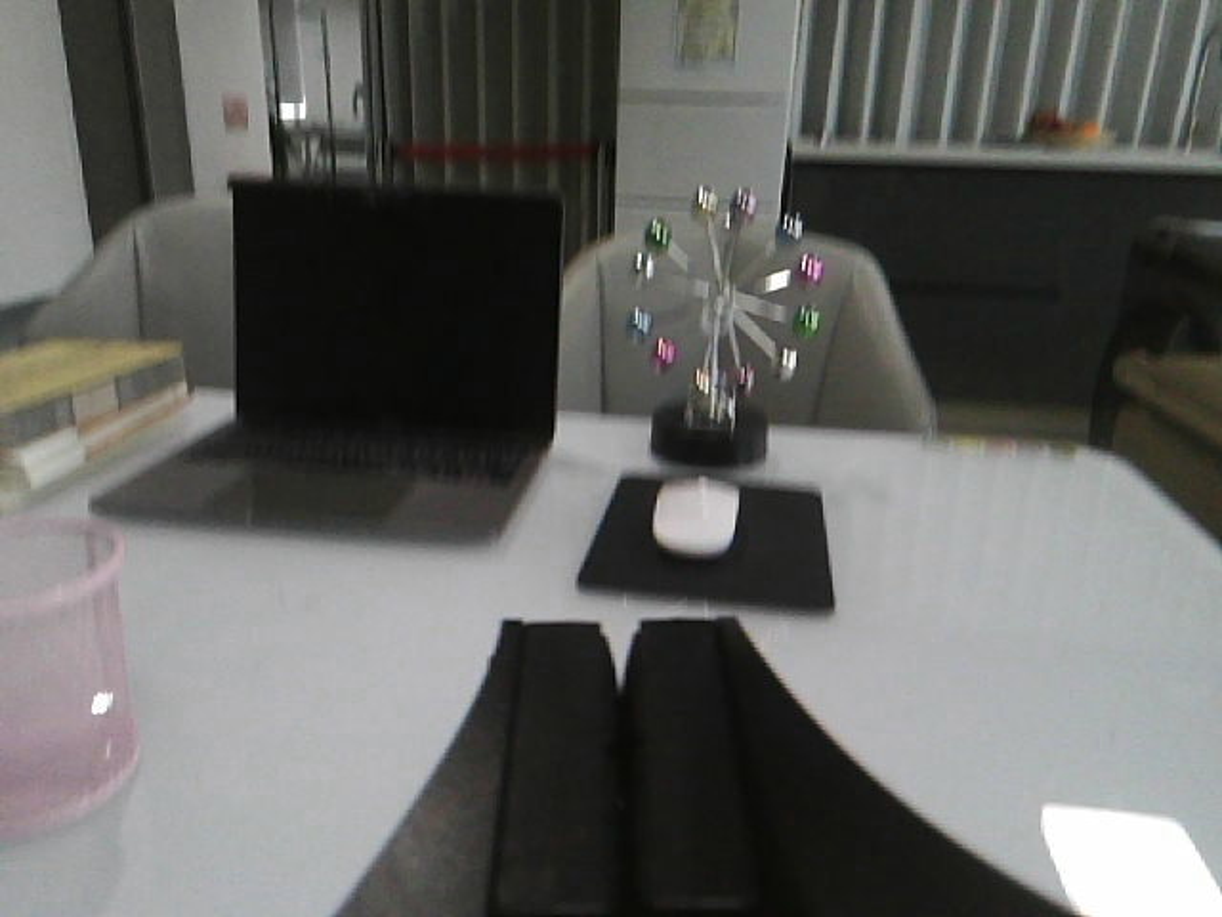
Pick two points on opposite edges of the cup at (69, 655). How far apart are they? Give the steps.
Real span ~ 12.9 cm
Opposite edges: (69, 520), (69, 820)
Span in pixels = 820 - 520 = 300 px
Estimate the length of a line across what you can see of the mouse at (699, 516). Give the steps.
Real span ~ 5.7 cm
Opposite edges: (653, 510), (735, 522)
Span in pixels = sqrt((735 - 653)**2 + (522 - 510)**2) = 83 px
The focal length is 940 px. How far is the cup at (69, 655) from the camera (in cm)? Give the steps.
Distance from the camera = focal length * real span / span in pixels = 940 * 12.9 / 300 = 40.4 cm
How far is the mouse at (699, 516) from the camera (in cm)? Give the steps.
Distance from the camera = focal length * real span / span in pixels = 940 * 5.7 / 83 = 64.6 cm
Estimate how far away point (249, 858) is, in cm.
37.5
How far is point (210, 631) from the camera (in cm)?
53.4
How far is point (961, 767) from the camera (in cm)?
43.6
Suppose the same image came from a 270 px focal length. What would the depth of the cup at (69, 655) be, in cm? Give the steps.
Distance from the camera = focal length * real span / span in pixels = 270 * 12.9 / 300 = 11.6 cm
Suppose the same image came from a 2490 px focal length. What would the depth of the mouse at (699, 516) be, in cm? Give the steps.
Distance from the camera = focal length * real span / span in pixels = 2490 * 5.7 / 83 = 171.0 cm
